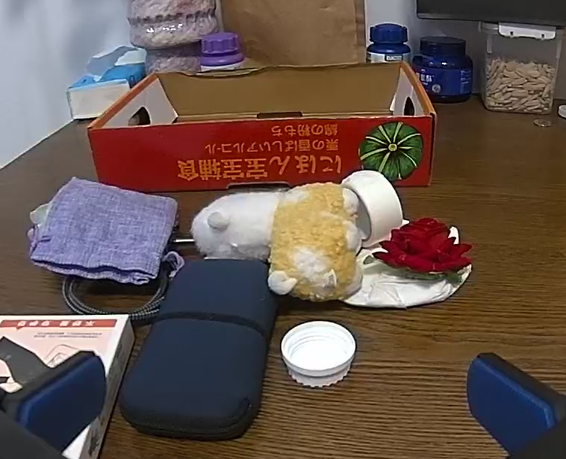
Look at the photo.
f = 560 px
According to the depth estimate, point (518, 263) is 0.384 m from the camera.
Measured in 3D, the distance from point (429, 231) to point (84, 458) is 0.240 m.
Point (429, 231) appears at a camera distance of 0.342 m.
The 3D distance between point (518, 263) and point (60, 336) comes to 0.318 m.
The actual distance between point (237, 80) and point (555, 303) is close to 0.490 m.
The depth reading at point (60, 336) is 0.311 m.
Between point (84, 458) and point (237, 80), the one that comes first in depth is point (84, 458).
